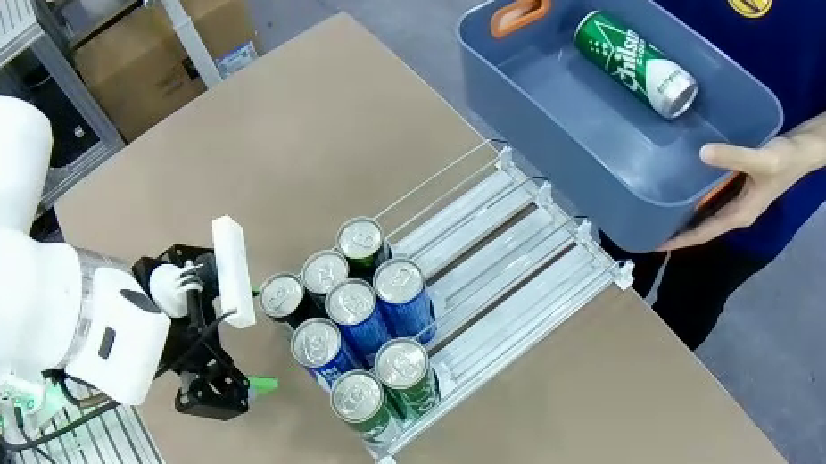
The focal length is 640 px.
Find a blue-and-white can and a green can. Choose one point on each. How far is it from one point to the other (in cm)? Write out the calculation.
Blue-and-white can: pixel (400, 286), depth ≈ 64.3 cm
Green can: pixel (607, 41), depth ≈ 62.7 cm
Difference across the image ≈ 34.1 cm
Depth difference = 64.3 − 62.7 = 1.6 cm
Total distance = √(difference across the image² + depth difference²) = √(34.1² + 1.6²) = 34.1 cm
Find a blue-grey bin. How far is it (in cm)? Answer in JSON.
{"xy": [543, 72], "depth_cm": 68.5}
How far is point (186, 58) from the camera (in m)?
1.867
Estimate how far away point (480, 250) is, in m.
0.803
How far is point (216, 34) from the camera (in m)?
1.862
